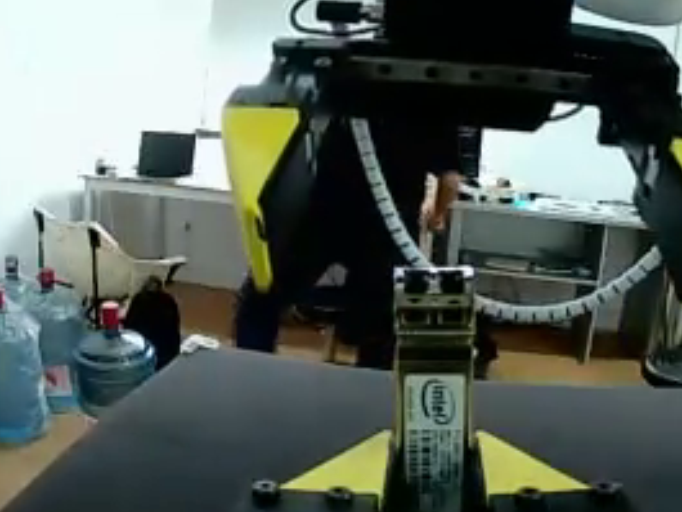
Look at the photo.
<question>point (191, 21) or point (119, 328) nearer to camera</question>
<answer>point (119, 328)</answer>
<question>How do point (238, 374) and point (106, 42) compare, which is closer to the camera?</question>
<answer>point (238, 374)</answer>
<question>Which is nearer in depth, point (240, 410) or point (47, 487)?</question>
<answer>point (47, 487)</answer>
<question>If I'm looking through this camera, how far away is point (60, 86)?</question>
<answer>about 2.27 m</answer>
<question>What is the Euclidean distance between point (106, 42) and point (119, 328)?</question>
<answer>about 1.77 m</answer>
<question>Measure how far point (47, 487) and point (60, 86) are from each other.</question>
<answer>about 2.45 m</answer>
